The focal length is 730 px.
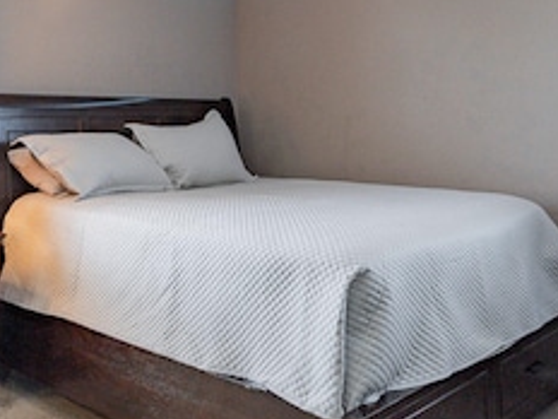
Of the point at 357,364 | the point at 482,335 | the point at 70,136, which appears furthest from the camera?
the point at 70,136

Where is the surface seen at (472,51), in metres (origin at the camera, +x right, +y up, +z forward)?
(1.00, 0.82, 3.66)

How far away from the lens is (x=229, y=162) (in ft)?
13.4

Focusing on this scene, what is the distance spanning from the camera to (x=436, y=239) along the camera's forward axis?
2.46 meters

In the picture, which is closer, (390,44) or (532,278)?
(532,278)

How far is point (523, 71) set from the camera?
3.49 meters

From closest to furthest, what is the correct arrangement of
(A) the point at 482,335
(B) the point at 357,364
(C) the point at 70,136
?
(B) the point at 357,364
(A) the point at 482,335
(C) the point at 70,136

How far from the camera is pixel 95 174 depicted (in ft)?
11.2

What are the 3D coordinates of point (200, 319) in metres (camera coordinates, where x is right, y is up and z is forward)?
(-0.25, -0.34, 2.47)

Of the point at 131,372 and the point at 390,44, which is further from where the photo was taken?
the point at 390,44

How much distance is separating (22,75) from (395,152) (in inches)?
80.4

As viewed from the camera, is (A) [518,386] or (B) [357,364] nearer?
(B) [357,364]

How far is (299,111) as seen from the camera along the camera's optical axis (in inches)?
178

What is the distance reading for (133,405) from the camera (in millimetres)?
2856

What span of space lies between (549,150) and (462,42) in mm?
712

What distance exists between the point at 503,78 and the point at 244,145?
191 centimetres

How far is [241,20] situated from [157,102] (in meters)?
0.92

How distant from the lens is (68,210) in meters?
3.15

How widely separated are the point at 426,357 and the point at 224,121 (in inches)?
105

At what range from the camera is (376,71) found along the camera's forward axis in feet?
13.4

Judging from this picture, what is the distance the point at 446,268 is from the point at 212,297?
2.51 ft

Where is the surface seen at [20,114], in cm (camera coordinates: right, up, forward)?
(-129, 49, 367)

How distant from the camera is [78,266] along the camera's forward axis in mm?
3013
